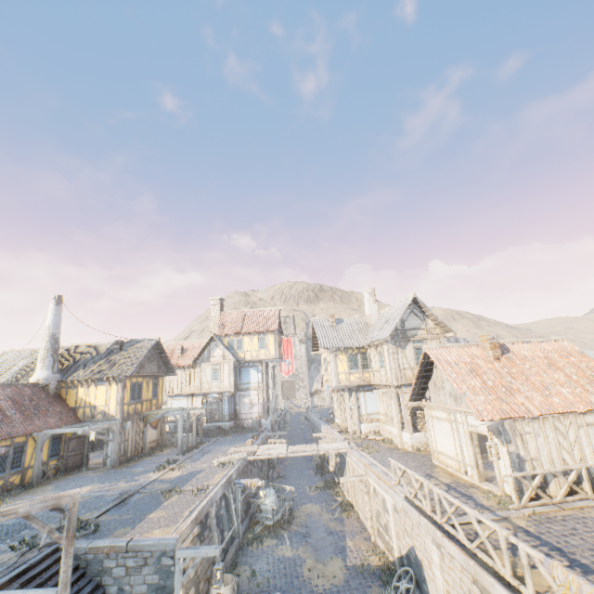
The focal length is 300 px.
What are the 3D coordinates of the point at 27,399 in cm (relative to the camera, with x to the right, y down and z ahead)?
(-1702, 647, 1875)

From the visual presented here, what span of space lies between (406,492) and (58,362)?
23.9 meters

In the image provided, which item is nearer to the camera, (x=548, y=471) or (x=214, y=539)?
(x=548, y=471)

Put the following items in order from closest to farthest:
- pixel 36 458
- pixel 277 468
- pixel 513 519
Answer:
pixel 513 519, pixel 36 458, pixel 277 468

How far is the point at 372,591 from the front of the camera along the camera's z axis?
11.6 metres

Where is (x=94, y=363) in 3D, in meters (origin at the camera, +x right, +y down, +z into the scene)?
(-15.31, 5.01, 22.42)

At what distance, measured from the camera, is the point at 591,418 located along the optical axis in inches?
461

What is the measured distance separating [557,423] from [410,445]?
889 cm

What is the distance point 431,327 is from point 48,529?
21.1 meters

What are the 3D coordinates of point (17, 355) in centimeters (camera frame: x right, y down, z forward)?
(-2322, 489, 2464)

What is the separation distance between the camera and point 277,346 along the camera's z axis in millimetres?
32062

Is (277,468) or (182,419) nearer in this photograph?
(182,419)

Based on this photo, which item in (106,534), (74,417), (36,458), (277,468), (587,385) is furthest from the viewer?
(277,468)

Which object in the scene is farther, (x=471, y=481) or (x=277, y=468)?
(x=277, y=468)

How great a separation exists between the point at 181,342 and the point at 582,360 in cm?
3533

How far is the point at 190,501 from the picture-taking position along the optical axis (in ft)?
43.4

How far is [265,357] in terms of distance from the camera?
3175cm

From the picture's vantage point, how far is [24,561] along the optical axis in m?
9.29

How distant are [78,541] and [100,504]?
3.57m

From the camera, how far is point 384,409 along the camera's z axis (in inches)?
898

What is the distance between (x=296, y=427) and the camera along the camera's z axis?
38438 millimetres

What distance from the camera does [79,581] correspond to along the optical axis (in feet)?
31.8

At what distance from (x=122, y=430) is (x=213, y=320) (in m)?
15.9
